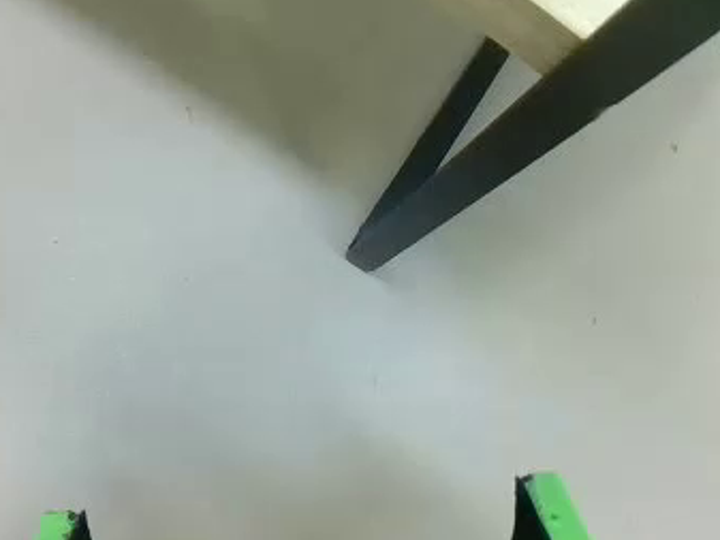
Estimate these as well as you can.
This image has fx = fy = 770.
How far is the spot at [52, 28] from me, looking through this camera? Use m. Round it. 0.26 metres or so.
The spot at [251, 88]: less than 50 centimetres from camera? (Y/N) Y
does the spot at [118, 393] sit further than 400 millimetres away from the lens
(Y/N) N
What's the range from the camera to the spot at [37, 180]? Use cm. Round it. 25 centimetres or so.
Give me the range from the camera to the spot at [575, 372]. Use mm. 279 millimetres from the camera.
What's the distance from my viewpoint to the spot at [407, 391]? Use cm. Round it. It's 26 centimetres away.
